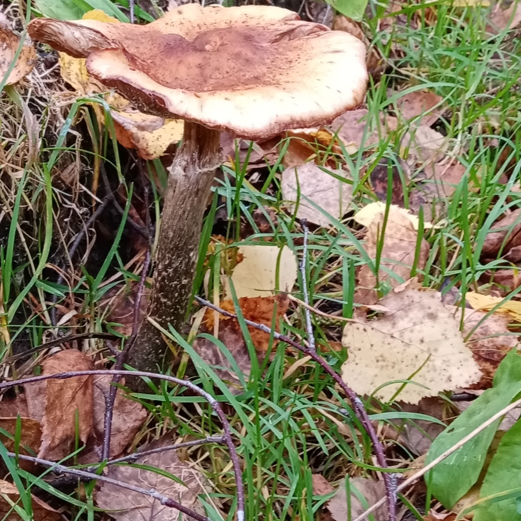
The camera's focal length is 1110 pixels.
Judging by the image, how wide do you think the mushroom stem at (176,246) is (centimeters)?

1.3 centimeters

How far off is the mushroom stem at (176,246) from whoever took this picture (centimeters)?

35.4 centimeters

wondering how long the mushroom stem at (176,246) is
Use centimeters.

7.9 centimeters

